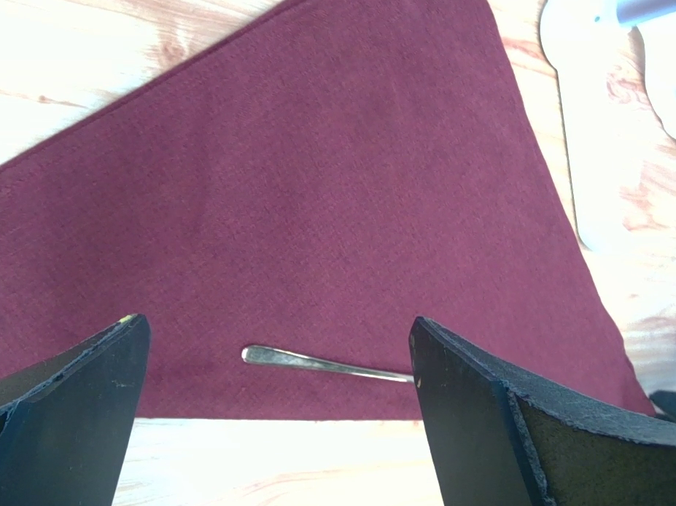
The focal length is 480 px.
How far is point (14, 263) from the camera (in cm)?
22.9
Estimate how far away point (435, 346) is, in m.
0.12
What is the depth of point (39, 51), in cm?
22.4
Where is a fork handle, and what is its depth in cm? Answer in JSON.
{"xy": [313, 362], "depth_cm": 30.6}
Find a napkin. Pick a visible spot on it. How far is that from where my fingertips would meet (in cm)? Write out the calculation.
Where the fingertips would meet: at (279, 327), depth ≈ 14.9 cm
Napkin: at (301, 198), depth ≈ 29.0 cm
Forward = object depth - fingertip depth = 29.0 - 14.9 = 14.1 cm
Right of the fingertips ≈ 1.3 cm
Down from the fingertips ≈ -6.1 cm
Straight-line distance = √(forward² + right² + down²) = √(14.1² + 1.3² + (-6.1)²) = 15.4 cm
